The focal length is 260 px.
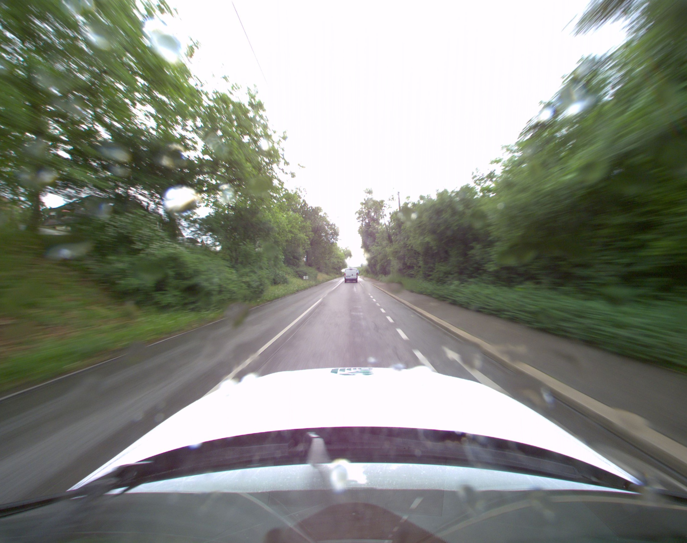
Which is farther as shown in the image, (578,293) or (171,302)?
(171,302)

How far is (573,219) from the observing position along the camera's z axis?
18.5 ft

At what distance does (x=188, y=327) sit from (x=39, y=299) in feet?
11.4

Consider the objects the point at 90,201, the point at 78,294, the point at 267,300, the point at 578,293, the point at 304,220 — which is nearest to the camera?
the point at 578,293

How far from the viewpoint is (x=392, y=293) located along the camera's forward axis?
55.3ft

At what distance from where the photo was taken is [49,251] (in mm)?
9301

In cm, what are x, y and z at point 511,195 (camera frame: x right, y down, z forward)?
(402, -182, 634)

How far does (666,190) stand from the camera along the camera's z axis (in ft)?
13.5

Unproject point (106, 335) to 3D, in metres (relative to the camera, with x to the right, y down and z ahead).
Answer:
(-5.39, 1.45, 5.73)

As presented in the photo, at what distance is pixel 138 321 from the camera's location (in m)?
7.73

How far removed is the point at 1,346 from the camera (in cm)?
496

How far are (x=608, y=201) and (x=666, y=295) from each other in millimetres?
1955

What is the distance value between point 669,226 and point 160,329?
11.3m

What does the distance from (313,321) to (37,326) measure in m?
6.46

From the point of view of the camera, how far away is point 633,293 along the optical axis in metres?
4.70

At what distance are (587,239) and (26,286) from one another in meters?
14.1

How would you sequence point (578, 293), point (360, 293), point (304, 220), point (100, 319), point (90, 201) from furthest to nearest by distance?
point (304, 220)
point (360, 293)
point (90, 201)
point (100, 319)
point (578, 293)

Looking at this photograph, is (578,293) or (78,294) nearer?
(578,293)

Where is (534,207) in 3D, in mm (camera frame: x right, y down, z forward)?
(4450, -1468, 6152)

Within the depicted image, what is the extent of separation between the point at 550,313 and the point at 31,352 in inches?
401

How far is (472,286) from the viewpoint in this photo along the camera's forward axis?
9.09 metres

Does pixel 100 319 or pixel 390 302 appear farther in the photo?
pixel 390 302

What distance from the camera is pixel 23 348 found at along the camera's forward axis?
5.10 metres
